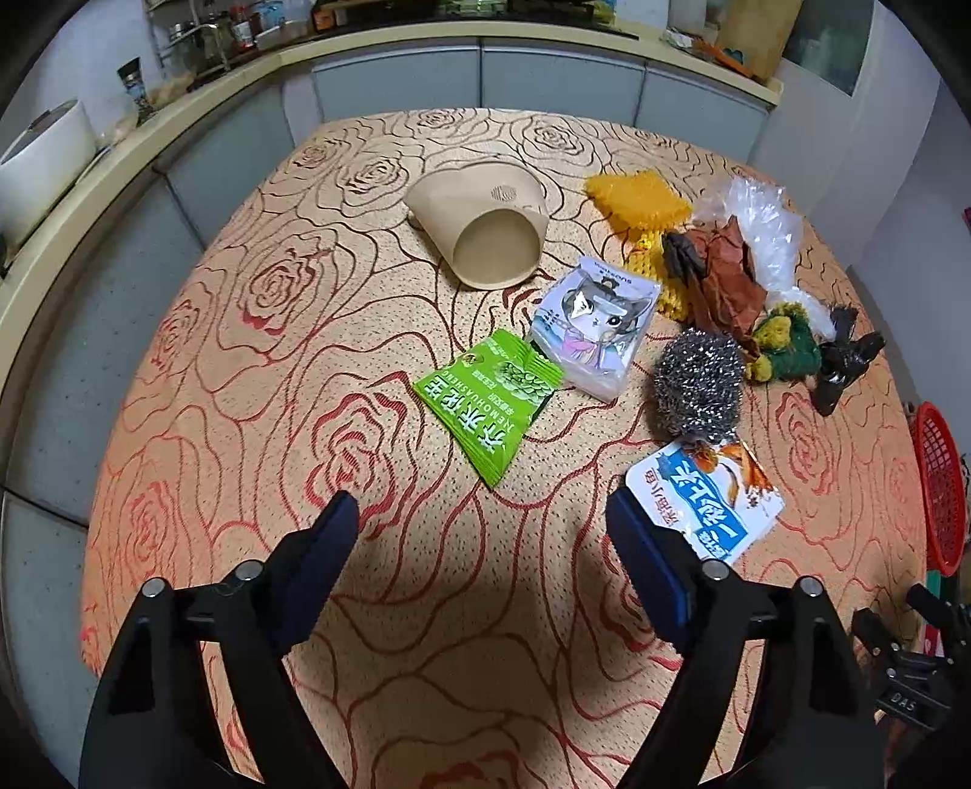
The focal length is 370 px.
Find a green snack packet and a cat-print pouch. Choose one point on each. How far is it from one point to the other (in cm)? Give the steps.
Green snack packet: at (490, 392), depth ≈ 15.9 cm
Cat-print pouch: at (592, 321), depth ≈ 17.2 cm
Difference in the image plane ≈ 6.0 cm
Depth difference = 17.2 - 15.9 = 1.3 cm
Total distance = √(difference in the image plane² + depth difference²) = √(6.0² + 1.3²) = 6.1 cm
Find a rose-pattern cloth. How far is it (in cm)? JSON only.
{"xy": [483, 645], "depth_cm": 12.7}
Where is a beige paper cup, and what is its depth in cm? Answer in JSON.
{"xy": [483, 212], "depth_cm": 16.9}
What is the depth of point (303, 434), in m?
0.169
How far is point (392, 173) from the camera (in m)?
0.281
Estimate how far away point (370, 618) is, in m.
0.130
